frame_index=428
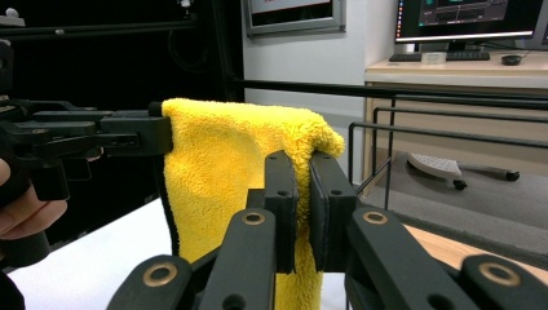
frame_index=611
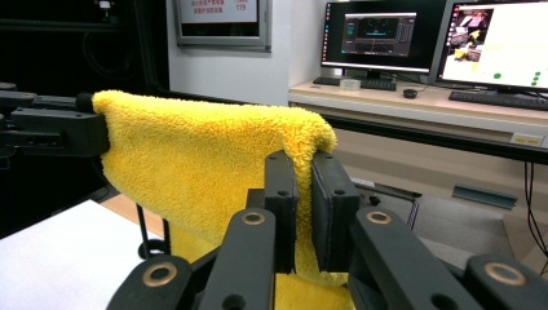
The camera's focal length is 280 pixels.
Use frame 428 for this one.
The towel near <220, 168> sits 0.17 meters from the camera.
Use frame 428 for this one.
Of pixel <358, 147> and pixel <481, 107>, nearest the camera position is pixel <481, 107>.
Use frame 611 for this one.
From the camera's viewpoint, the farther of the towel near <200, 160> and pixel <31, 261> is pixel <31, 261>.
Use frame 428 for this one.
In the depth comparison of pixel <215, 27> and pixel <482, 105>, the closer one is pixel <482, 105>.
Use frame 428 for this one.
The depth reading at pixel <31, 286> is 0.44 meters.
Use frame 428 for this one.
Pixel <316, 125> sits 0.09 meters from the camera.
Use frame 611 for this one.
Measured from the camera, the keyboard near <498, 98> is 1.20 meters away.
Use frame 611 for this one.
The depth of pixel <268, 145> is 0.11 meters.
